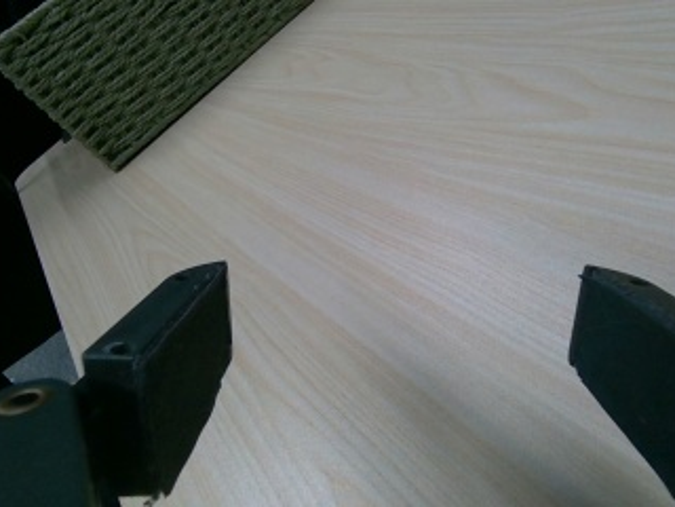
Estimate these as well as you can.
### Who's closer to the camera, point (91, 419) or point (226, 343)? Use a full sentence.
From the camera's viewpoint, the closer of point (91, 419) and point (226, 343) is point (91, 419).

### For point (378, 425) and point (144, 235), which is farther from the camera? Use a full sentence.
Of point (378, 425) and point (144, 235), the one farther from the camera is point (144, 235).

### Quick one: point (467, 355) nearer the lens than point (171, 387)?
No.

### Depth of point (298, 476) from the viewer? Use a full sentence.
The distance from the camera to point (298, 476) is 152 millimetres.

### Give me the direct distance from point (144, 235) to point (378, 425). Use a full sentence.
In the real scene, point (144, 235) and point (378, 425) are separated by 228 millimetres, point to point.

### Length of the straight line joining point (298, 476) and point (226, 343)? Use a full sentence.
The vector from point (298, 476) to point (226, 343) has a length of 77 millimetres.

### Measure how far point (171, 387) and point (467, 355) are from each other. Use a full sentence.
A straight line from point (171, 387) to point (467, 355) would be 102 millimetres long.

